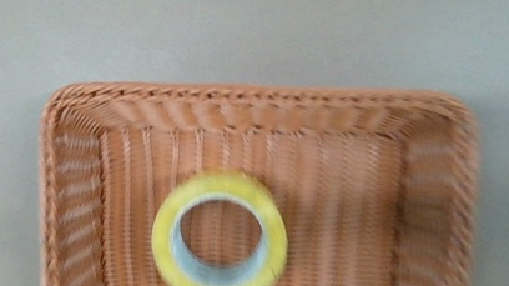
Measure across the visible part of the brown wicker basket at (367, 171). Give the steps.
True size ≈ 34.3 cm
Edges: (43, 229), (472, 243)
Apparent size = √((472 - 43)² + (243 - 229)²) = 429 px
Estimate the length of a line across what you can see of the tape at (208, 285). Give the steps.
True size ≈ 11.3 cm
Edges: (151, 240), (286, 240)
Apparent size = 286 - 151 = 135 px
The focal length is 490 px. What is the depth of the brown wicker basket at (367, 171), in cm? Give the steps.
Distance = focal length · true size / apparent size = 490 · 34.3 / 429 = 39.2 cm
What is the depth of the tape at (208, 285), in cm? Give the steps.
Distance = focal length · true size / apparent size = 490 · 11.3 / 135 = 41.0 cm
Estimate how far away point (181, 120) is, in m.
0.425
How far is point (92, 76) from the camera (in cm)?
45.2
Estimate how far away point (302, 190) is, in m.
0.438
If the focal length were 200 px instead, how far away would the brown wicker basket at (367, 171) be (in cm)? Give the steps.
Distance = focal length · true size / apparent size = 200 · 34.3 / 429 = 16.0 cm
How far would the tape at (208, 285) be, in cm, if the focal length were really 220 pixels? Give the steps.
Distance = focal length · true size / apparent size = 220 · 11.3 / 135 = 18.4 cm
